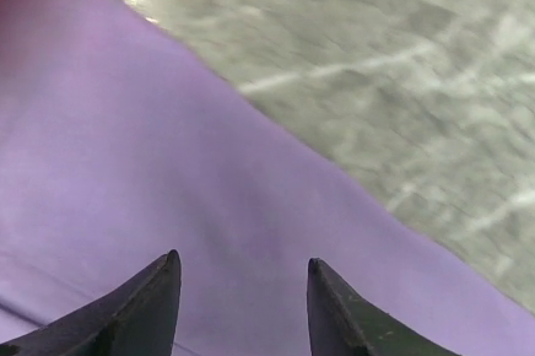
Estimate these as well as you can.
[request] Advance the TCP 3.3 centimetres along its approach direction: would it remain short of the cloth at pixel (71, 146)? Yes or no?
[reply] yes
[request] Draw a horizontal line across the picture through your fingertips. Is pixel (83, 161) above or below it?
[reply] above
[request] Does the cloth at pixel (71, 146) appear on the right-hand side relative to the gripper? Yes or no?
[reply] no
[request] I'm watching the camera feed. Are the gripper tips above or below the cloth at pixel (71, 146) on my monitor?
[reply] below
